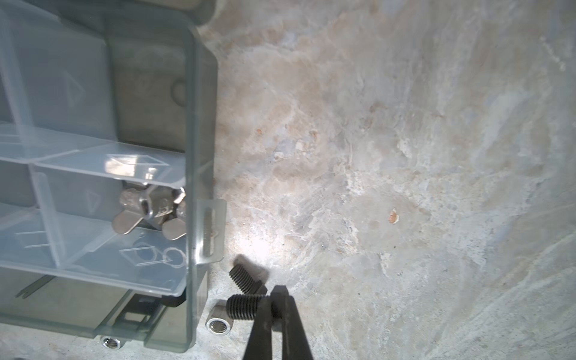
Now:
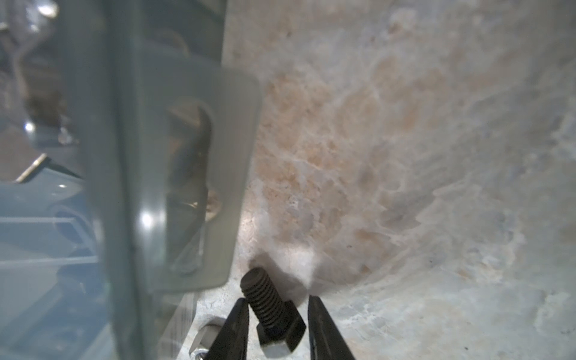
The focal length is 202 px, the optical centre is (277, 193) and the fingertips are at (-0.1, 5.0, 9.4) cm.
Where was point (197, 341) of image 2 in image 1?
[209, 317]
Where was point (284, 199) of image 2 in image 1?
[247, 225]
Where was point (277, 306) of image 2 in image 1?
[250, 283]
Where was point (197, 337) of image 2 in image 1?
[209, 315]
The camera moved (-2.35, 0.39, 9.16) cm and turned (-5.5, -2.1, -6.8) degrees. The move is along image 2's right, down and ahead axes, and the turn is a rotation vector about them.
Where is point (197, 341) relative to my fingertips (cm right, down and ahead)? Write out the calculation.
Match in image 1: (209, 317)
Lens distortion: small
Without the rotation = (209, 317) rotated by (5.5, 2.1, 6.8) degrees = (208, 283)
Parallax in y = 283 - 341 = -58 px
Pixels from centre = 283 - 193 = 90 px
Depth = (focal length * move down - pixels from centre * move ahead) / parallax = (202 * 0.39 - 90 * 9.16) / (-58) = (78.78 - 824.4) / (-58) = -745.62 / (-58) = 12.9 cm
Right of the camera: about -5.1 cm
Down from the camera: about 8.8 cm
Offset = (right, down, depth) - fingertips = (-5.1, 8.8, 12.9) - (-0.1, 5.0, 9.4) = (-5.0, 3.8, 3.5) cm
Is that point where the fingertips would close? no
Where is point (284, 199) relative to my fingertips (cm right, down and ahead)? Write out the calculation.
Match in image 1: (247, 225)
Lens distortion: small
Without the rotation = (247, 225) rotated by (5.5, 2.1, 6.8) degrees = (252, 202)
Parallax in x = 252 - 284 = -32 px
Pixels from centre = 252 - 277 = -25 px
Depth = (focal length * move right - pixels from centre * move ahead) / parallax = (202 * (-2.35) - (-25) * 9.16) / (-32) = (-474.7 - (-229)) / (-32) = -245.7 / (-32) = 7.7 cm
Right of the camera = (x - centre x) * depth / focal length = (284 - 277) * 7.7 / 202 = 0.3 cm
Down from the camera = (y - centre y) * depth / focal length = (199 - 193) * 7.7 / 202 = 0.2 cm
Offset = (right, down, depth) - fingertips = (0.3, 0.2, 7.7) - (-0.1, 5.0, 9.4) = (0.4, -4.8, -1.7) cm
Is that point where the fingertips would close? no
